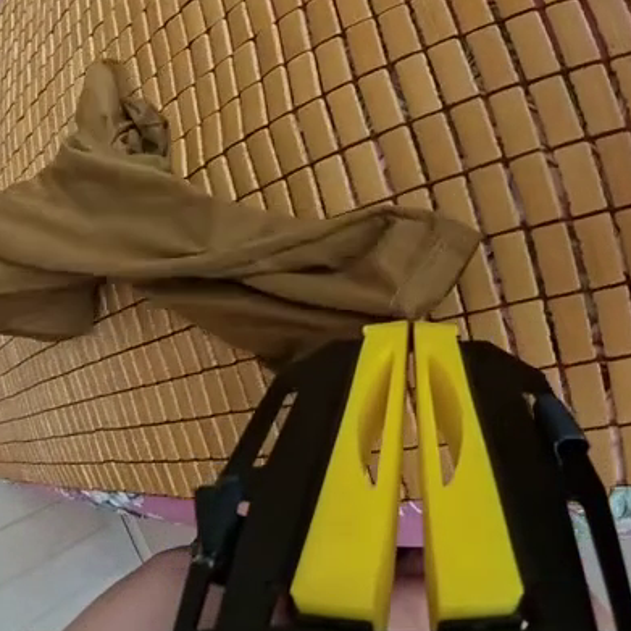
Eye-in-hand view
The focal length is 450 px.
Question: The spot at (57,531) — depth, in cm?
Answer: 134.4 centimetres.

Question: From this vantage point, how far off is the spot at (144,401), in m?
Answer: 0.453 metres.

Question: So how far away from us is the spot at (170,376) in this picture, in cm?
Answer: 42.1 centimetres.

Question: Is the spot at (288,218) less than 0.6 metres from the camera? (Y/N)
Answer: Y.

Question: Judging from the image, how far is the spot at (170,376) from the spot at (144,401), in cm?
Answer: 5.9 centimetres.

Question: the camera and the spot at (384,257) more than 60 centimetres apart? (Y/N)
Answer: N.

